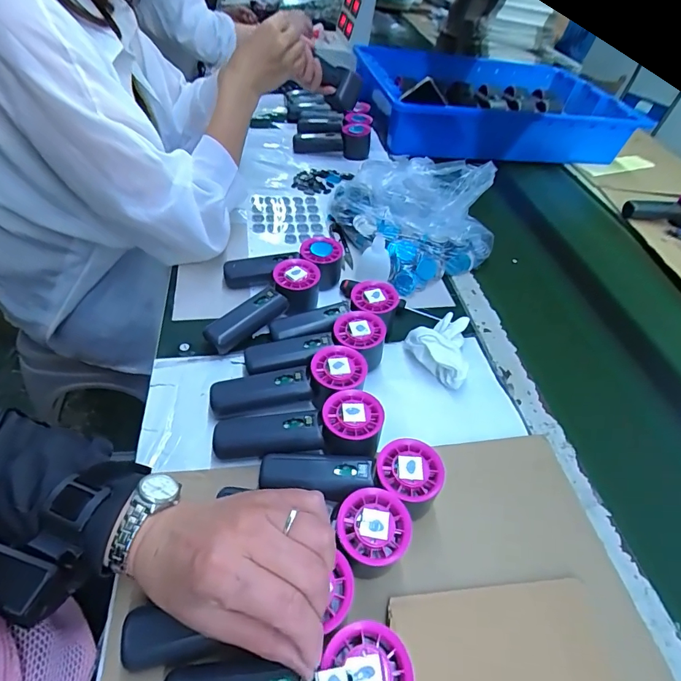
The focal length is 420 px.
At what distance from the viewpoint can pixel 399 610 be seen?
0.321 m

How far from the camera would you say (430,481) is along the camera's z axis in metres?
0.354

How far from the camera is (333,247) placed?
1.850 ft

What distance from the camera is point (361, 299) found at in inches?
19.93

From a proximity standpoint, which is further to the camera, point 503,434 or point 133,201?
point 133,201

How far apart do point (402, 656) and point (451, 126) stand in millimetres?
907

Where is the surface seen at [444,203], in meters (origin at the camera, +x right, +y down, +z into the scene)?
(0.156, -0.206, 0.629)

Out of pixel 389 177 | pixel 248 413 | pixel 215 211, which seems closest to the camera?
pixel 248 413

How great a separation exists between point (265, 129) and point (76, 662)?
96.6cm

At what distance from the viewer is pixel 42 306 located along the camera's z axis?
2.159ft

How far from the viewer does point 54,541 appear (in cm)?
27.3

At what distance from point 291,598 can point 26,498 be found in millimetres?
195

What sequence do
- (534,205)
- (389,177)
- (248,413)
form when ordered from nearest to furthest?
(248,413)
(389,177)
(534,205)

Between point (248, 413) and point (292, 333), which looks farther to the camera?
point (292, 333)

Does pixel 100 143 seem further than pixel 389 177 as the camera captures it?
No

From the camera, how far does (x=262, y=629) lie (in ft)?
0.813

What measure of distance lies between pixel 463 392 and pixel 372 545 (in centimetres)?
22.4

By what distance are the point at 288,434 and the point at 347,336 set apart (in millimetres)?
129

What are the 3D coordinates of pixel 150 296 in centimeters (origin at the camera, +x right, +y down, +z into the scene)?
(-33.7, -7.9, 74.1)

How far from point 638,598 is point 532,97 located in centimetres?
123.7

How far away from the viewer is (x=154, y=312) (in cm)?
75.2

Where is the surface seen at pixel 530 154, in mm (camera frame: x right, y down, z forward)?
(439, -431, 967)

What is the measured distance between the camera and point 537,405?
491 mm
